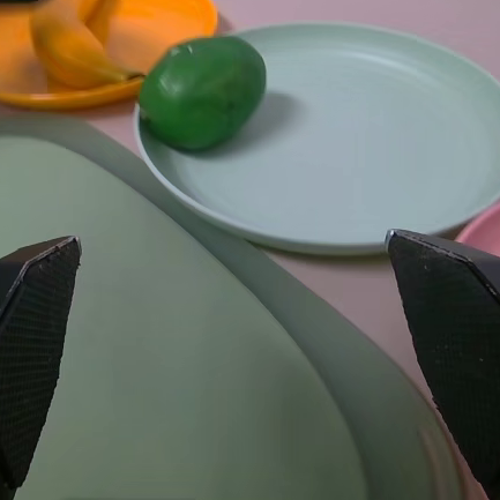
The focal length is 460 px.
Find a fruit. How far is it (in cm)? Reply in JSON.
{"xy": [203, 89], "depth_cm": 23.3}
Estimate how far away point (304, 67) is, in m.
0.304
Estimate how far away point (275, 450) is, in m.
0.148
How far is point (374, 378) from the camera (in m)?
0.164
